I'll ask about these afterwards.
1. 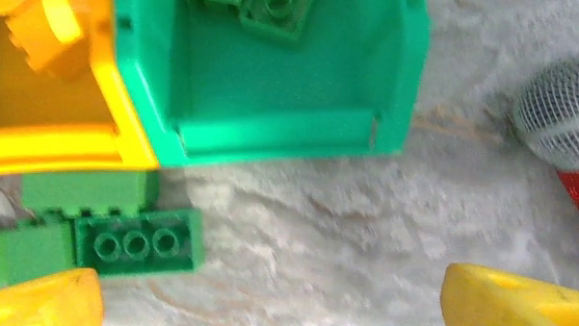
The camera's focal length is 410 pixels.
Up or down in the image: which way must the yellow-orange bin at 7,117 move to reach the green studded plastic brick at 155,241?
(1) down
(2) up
(1)
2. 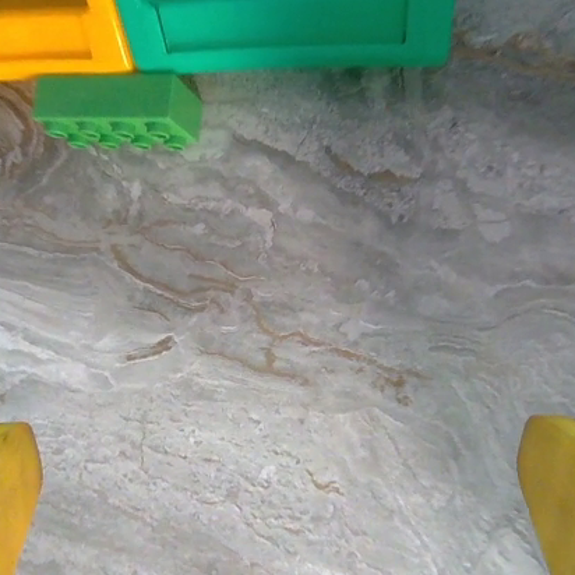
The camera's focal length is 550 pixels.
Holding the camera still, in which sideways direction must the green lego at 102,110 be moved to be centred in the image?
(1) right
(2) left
(1)
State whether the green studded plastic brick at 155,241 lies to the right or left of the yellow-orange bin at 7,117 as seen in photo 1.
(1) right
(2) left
(1)
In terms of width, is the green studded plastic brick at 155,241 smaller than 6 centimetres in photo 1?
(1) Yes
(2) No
(1)
